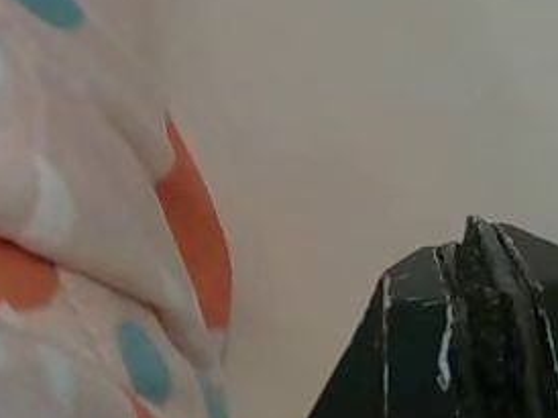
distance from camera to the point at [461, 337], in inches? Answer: about 2.9 in
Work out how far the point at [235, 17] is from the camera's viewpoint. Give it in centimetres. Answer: about 25.9 cm
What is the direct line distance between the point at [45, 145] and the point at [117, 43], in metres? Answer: about 0.055 m
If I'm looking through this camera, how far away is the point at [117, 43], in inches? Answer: about 7.0 in
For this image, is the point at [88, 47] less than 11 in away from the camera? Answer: yep
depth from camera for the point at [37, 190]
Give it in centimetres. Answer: about 12.4 cm
